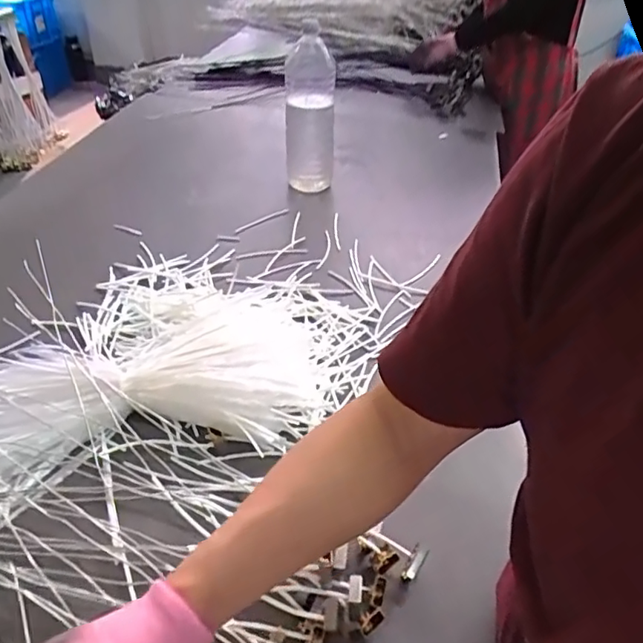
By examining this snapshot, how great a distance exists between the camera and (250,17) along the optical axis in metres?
2.15

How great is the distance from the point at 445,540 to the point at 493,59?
4.970 feet

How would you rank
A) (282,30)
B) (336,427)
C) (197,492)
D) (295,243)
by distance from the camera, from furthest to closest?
(282,30) → (295,243) → (197,492) → (336,427)

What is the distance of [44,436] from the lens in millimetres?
646

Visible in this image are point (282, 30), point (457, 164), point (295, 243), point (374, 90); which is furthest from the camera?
point (282, 30)

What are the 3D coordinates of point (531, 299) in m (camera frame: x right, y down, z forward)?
(0.107, -0.011, 0.287)

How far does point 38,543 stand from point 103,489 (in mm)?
78

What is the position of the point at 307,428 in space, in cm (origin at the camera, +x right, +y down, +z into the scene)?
(-1.8, 13.1, 68.5)

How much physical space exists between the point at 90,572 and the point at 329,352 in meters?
0.40

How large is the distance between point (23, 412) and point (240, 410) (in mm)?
255

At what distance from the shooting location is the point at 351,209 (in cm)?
110.8

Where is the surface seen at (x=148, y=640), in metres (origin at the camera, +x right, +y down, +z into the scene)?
(-0.105, 0.194, 0.342)

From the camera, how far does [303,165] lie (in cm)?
113.5

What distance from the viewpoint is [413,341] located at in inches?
14.72

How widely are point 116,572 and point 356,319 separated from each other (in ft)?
1.55

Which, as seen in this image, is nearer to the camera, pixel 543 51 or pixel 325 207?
pixel 325 207

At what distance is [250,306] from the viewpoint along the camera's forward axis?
792 mm

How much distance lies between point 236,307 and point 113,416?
0.21 metres

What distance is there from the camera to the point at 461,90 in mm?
1667

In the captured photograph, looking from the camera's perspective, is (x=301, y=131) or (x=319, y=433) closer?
(x=319, y=433)

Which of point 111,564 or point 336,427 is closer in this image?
point 336,427

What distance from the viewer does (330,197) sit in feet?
3.85

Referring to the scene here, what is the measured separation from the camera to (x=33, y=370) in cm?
71.3
